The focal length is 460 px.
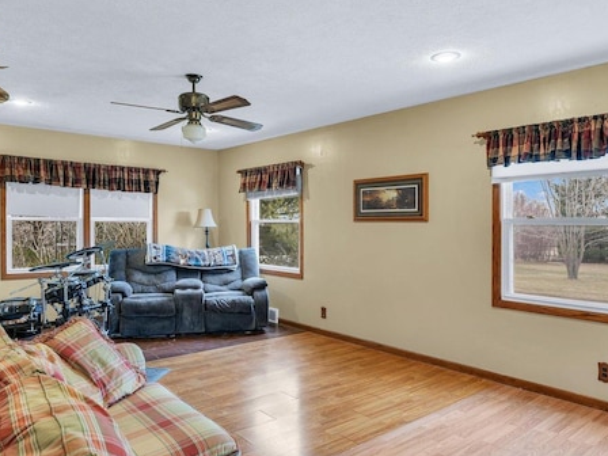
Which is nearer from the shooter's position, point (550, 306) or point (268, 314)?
point (550, 306)

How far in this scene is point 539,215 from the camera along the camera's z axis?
3.82 m

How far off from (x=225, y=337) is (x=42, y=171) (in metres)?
2.90

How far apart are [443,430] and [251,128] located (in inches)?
102

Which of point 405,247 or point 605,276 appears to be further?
point 405,247

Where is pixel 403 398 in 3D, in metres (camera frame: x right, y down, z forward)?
(0.75, 1.28, 3.58)

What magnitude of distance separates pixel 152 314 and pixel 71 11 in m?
3.61

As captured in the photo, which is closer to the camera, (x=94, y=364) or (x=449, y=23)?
(x=94, y=364)

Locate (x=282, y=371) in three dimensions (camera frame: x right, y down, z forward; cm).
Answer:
(-19, 127, 418)

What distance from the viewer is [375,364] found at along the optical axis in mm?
4406

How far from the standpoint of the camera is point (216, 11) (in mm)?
2433

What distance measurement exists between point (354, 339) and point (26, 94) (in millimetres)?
4015

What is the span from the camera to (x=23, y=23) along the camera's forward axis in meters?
2.54

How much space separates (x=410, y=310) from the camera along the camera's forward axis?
459 centimetres

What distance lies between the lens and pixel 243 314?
5531 mm

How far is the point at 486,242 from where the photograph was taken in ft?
13.2

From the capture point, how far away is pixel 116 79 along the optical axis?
3.55 m

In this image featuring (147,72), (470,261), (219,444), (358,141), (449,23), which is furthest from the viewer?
(358,141)

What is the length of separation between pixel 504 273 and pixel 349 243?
1726 millimetres

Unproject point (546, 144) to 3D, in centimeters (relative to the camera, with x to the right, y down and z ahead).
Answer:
(182, -63, 353)

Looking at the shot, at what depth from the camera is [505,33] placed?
2773 mm

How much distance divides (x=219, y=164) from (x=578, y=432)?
553 cm

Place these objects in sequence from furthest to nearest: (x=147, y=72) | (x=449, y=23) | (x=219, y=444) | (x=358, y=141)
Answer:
(x=358, y=141)
(x=147, y=72)
(x=449, y=23)
(x=219, y=444)
